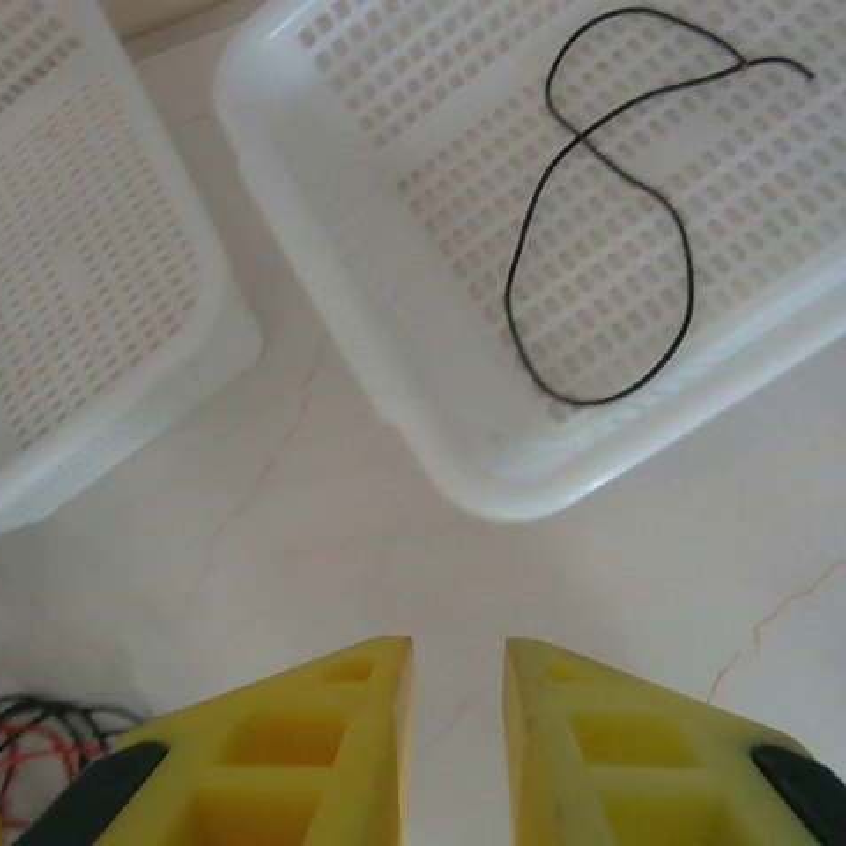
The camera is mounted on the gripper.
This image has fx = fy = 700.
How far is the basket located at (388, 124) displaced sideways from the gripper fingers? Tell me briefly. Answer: Around 3.8 cm to the left.
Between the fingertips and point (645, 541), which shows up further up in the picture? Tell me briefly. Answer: Point (645, 541) is further up in the picture.
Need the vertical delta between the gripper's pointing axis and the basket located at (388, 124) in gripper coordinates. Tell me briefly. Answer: 4.9 cm up relative to the gripper axis.
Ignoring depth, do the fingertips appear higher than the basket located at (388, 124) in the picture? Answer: No.
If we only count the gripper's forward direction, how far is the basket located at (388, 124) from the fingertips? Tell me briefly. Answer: Roughly 34.1 cm.
